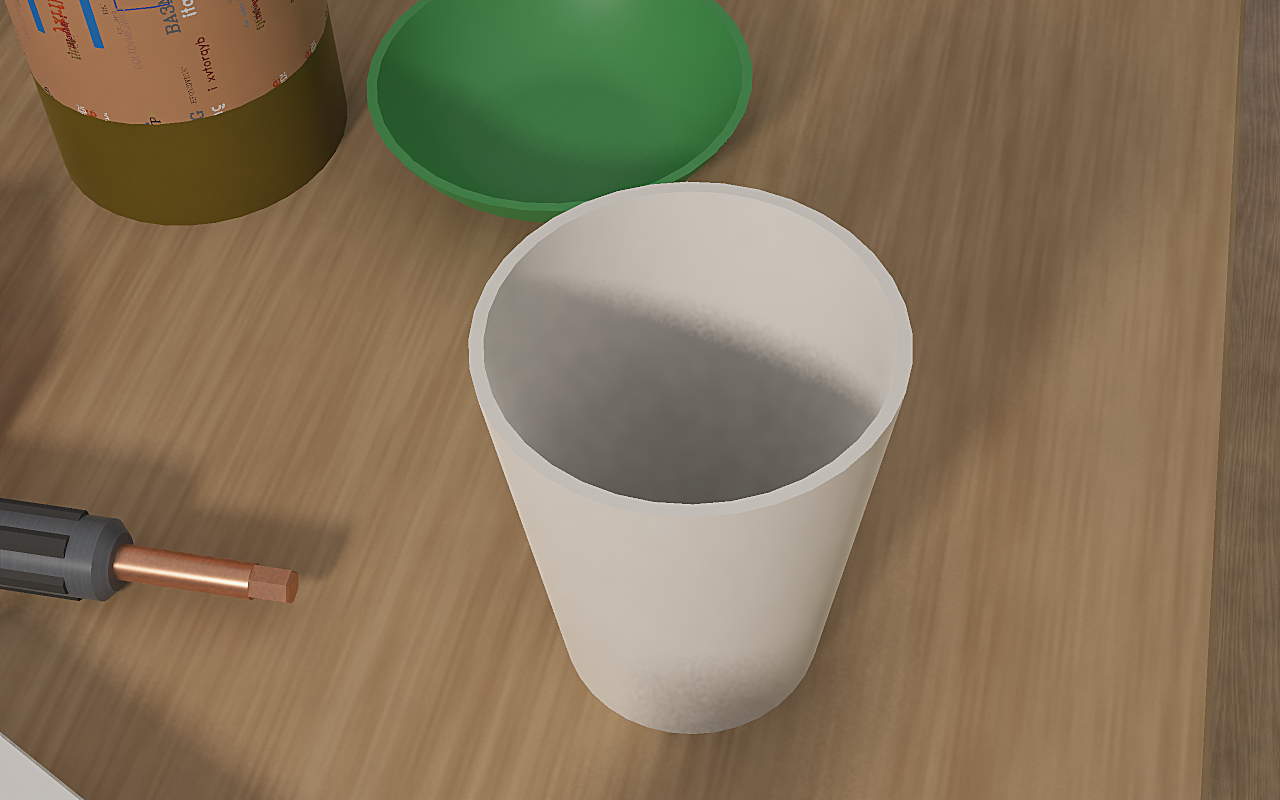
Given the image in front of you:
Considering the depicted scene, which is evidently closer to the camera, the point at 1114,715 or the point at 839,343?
the point at 839,343

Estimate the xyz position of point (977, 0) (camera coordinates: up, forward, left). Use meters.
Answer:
(0.130, 0.598, -0.110)

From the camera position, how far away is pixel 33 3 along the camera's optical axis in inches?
19.16

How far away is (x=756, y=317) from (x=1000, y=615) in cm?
10.1

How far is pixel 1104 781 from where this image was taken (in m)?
0.42

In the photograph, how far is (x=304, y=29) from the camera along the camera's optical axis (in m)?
0.52

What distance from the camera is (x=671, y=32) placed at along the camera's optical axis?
565 mm

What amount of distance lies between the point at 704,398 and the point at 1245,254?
146.9 centimetres

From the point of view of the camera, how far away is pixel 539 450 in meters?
0.41

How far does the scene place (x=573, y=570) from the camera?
0.38 m

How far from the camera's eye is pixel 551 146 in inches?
21.76

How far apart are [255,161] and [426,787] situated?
20.2 cm

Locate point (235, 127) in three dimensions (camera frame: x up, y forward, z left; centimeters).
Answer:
(7.7, 51.8, 11.5)

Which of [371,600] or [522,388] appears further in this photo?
[371,600]

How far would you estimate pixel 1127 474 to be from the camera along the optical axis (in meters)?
0.47

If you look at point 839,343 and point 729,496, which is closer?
point 839,343

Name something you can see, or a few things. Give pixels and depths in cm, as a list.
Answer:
- bowl (557, 97): 56.7 cm

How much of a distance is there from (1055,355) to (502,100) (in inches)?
7.39
